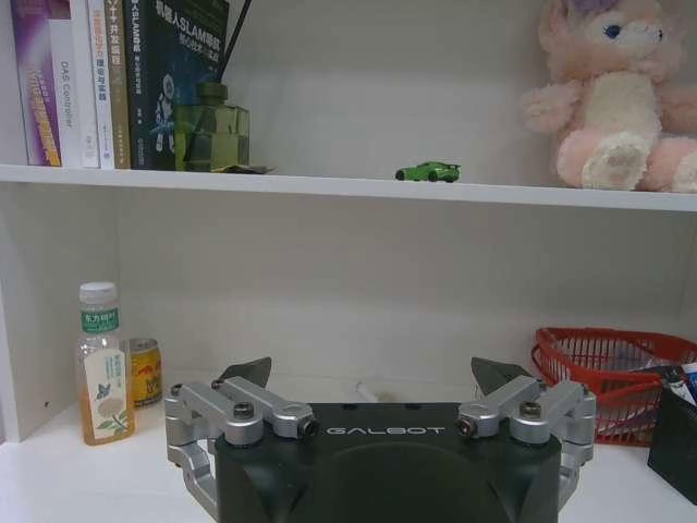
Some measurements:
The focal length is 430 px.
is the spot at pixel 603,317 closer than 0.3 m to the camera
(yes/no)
No
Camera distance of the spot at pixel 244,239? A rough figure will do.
Approximately 0.72 m
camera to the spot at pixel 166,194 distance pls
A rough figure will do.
Approximately 0.71 m
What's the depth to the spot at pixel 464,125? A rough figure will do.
Approximately 0.67 m
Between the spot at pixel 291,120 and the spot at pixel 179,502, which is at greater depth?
The spot at pixel 291,120
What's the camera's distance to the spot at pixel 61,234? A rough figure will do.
Approximately 0.60 m
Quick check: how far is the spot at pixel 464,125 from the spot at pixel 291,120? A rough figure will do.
Approximately 0.27 m
